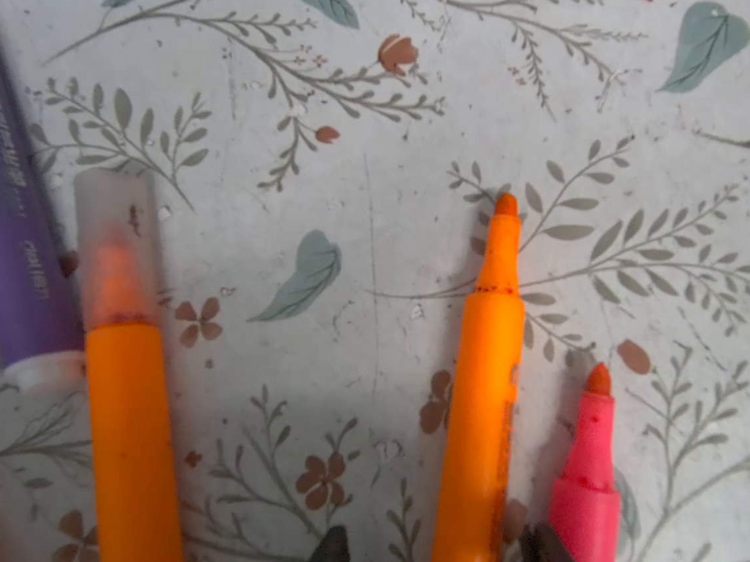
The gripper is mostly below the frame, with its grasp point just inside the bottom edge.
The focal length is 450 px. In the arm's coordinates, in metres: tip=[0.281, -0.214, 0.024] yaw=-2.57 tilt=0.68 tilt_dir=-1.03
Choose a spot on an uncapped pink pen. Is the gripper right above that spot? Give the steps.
Uncapped pink pen: pixel (589, 471)
Spot straight below the gripper: (436, 547)
Offset right in the image ~ 0.034 m
Offset up in the image ~ 0.015 m
Image right, in the arm's axes = (cos(yaw), sin(yaw)) = (cos(-2.57), sin(-2.57)) = (-0.841, -0.541)
Image up, in the arm's axes = (-sin(yaw), cos(yaw)) = (0.541, -0.841)
Move = offset right * image right + offset up * image up = 0.034 * (-0.841, -0.541) + 0.015 * (0.541, -0.841) = (-0.020, -0.031) m
Goal = tip + move = (0.281, -0.214) + (-0.020, -0.031) = (0.261, -0.245) m
Length of the move = sqrt((-0.020)**2 + (-0.031)**2) = 0.037 m
Lined up (within 0.02 m)? 0.037 >= 0.02, so no
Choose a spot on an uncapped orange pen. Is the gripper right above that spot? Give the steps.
Uncapped orange pen: pixel (481, 415)
Spot straight below the gripper: (436, 547)
Offset right in the image ~ 0.010 m
Offset up in the image ~ 0.027 m
Image right, in the arm's axes = (cos(yaw), sin(yaw)) = (cos(-2.57), sin(-2.57)) = (-0.841, -0.541)
Image up, in the arm's axes = (-sin(yaw), cos(yaw)) = (0.541, -0.841)
Move = offset right * image right + offset up * image up = 0.010 * (-0.841, -0.541) + 0.027 * (0.541, -0.841) = (0.006, -0.028) m
Goal = tip + move = (0.281, -0.214) + (0.006, -0.028) = (0.287, -0.242) m
Length of the move = sqrt(0.006**2 + (-0.028)**2) = 0.029 m
Lined up (within 0.02 m)? 0.029 >= 0.02, so no
